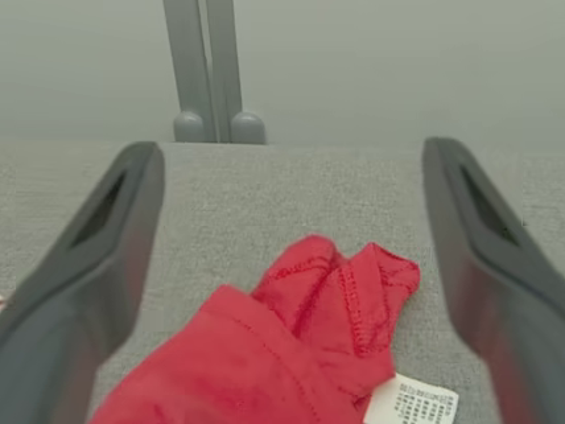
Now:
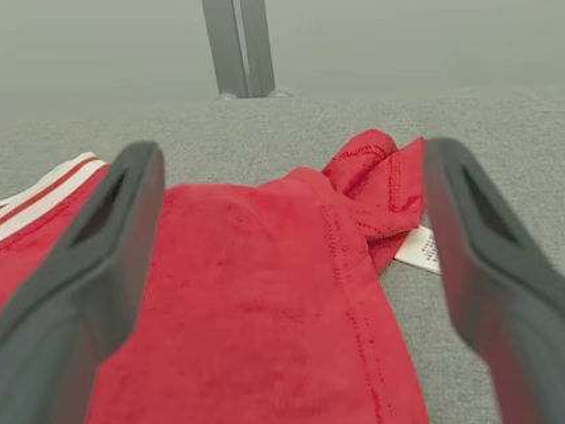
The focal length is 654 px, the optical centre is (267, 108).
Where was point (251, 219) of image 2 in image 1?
[133, 399]
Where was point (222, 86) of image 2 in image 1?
[183, 105]
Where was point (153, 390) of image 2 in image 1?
out of view
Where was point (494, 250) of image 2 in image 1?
on the gripper
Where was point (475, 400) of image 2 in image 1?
out of view
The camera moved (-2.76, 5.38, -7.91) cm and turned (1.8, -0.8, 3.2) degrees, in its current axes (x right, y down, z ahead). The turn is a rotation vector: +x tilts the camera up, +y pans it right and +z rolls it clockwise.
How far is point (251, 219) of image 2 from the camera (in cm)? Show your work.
Same point in image 1: (133, 399)
Lens distortion: small
Corrected for the turn = (133, 399) rotated by (-1.8, 0.8, -3.2) degrees = (158, 430)
Shift in y = 430 - 219 = 211 px
Pixels from centre = 430 - 108 = 322 px
Depth = (focal length × move down - pixels from centre × move ahead) / shift = (654 × 5.38 - 322 × (-7.91)) / 211 = (3518.52 - (-2547.02)) / 211 = 6065.54 / 211 = 28.7 cm
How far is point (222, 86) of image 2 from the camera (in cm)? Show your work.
Same point in image 1: (183, 105)
Lens distortion: small
Corrected for the turn = (183, 105) rotated by (-1.8, 0.8, -3.2) degrees = (193, 130)
Shift in y = 130 - 86 = 44 px
Pixels from centre = 130 - 108 = 22 px
Depth = (focal length × move down - pixels from centre × move ahead) / shift = (654 × 5.38 - 22 × (-7.91)) / 44 = (3518.52 - (-174.02)) / 44 = 3692.54 / 44 = 83.9 cm
